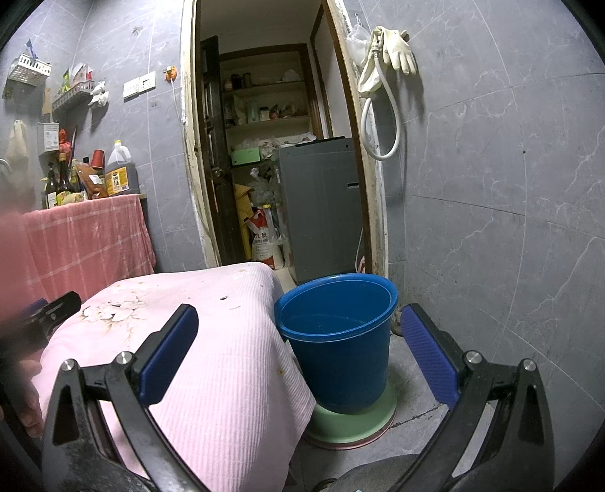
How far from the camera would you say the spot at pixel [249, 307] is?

The depth is 33.6 centimeters.

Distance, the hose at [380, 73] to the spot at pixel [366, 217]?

About 63.2 centimeters.

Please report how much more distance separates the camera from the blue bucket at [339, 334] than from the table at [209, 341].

The blue bucket at [339, 334] is farther by 10.3 centimeters.

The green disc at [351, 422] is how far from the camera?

Its depth is about 46.0 centimeters.

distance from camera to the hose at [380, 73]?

I'd estimate 65.9 centimeters.

